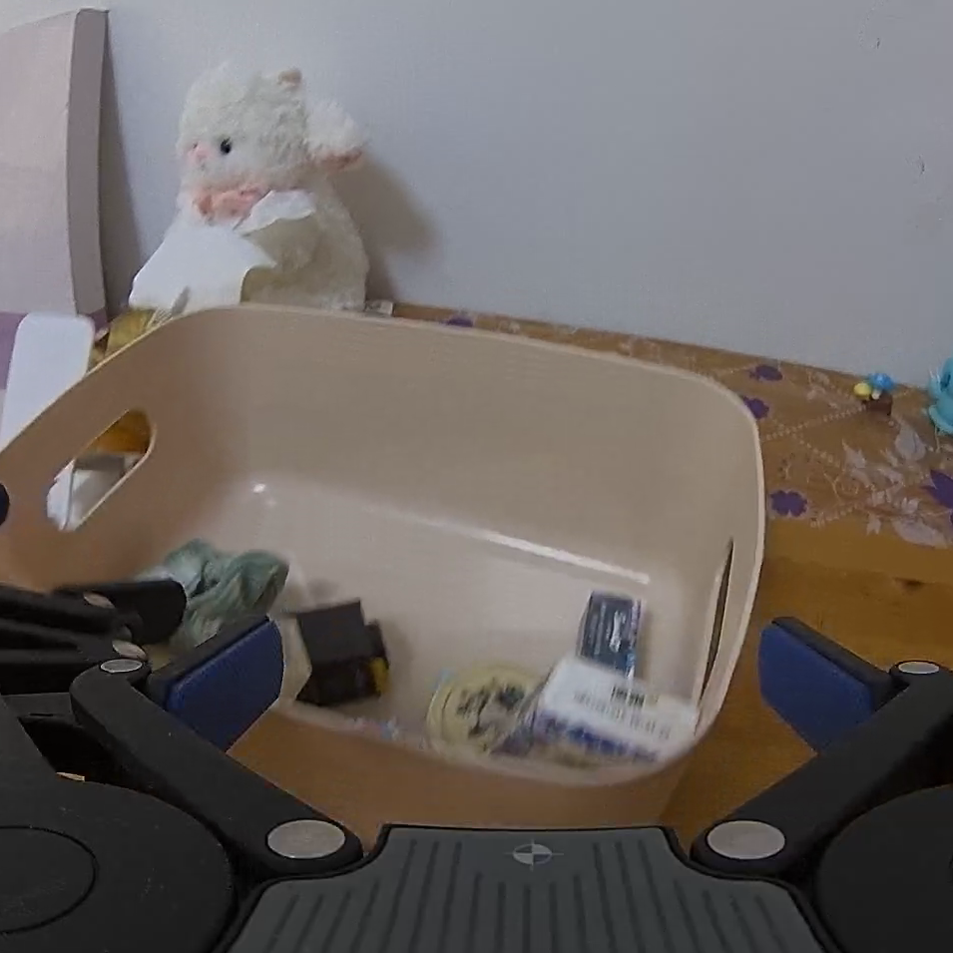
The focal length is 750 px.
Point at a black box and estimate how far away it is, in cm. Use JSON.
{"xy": [341, 649], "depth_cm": 30.1}
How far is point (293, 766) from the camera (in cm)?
19.6
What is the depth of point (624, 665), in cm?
30.8
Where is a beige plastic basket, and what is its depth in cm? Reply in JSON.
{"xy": [435, 389], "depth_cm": 36.0}
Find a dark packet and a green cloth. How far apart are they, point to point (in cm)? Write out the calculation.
Dark packet: pixel (614, 625), depth: about 32.5 cm
Green cloth: pixel (228, 573), depth: about 31.3 cm
Gap in the image plane: about 17.4 cm
Depth gap = 32.5 - 31.3 = 1.2 cm
Total distance = sqrt(gap in the image plane^2 + depth gap^2) = sqrt(17.4^2 + 1.2^2) = 17.4 cm
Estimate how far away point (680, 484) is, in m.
0.340
